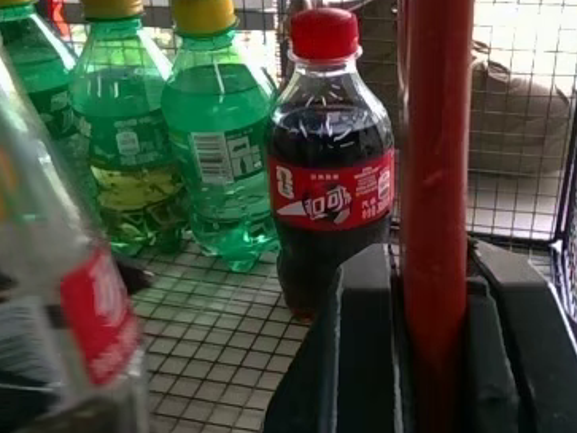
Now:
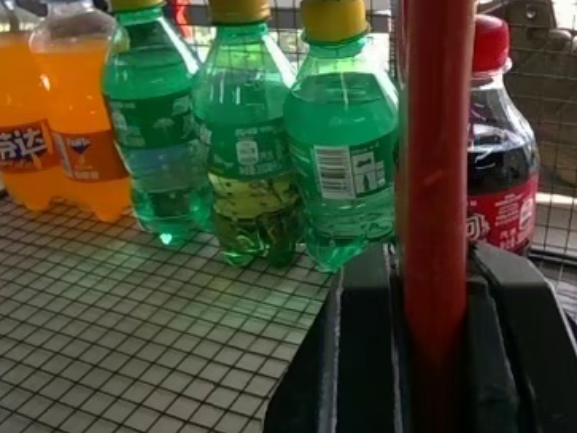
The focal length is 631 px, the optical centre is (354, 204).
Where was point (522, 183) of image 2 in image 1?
[377, 158]
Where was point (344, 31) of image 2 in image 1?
[214, 24]
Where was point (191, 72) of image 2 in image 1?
[68, 68]
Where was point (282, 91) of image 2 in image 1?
[159, 84]
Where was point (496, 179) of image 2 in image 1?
[356, 155]
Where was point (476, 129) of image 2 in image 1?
[334, 109]
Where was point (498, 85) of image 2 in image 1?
[351, 70]
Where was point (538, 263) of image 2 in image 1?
hidden
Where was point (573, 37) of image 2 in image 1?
hidden
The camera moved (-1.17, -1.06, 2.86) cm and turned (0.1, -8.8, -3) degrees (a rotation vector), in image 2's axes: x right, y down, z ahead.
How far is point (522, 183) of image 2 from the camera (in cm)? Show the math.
Same point in image 1: (377, 158)
Lens distortion: small
With the camera's turn undone = (377, 158) rotated by (-0.1, 8.8, 3) degrees = (478, 162)
Parallax in x = 478 - 522 = -44 px
Pixels from centre = 478 - 354 = 124 px
Depth = (focal length · move right - pixels from centre · move ahead) / parallax = (631 · (-1.17) - 124 · 2.86) / (-44) = (-738.27 - 354.64) / (-44) = -1092.91 / (-44) = 24.8 cm
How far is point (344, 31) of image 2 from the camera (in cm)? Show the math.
Same point in image 1: (214, 24)
Lens distortion: small
With the camera's turn undone = (214, 24) rotated by (-0.1, 8.8, 3) degrees = (322, 24)
Parallax in x = 322 - 344 = -22 px
Pixels from centre = 322 - 354 = -32 px
Depth = (focal length · move right - pixels from centre · move ahead) / parallax = (631 · (-1.17) - (-32) · 2.86) / (-22) = (-738.27 - (-91.52)) / (-22) = -646.75 / (-22) = 29.4 cm
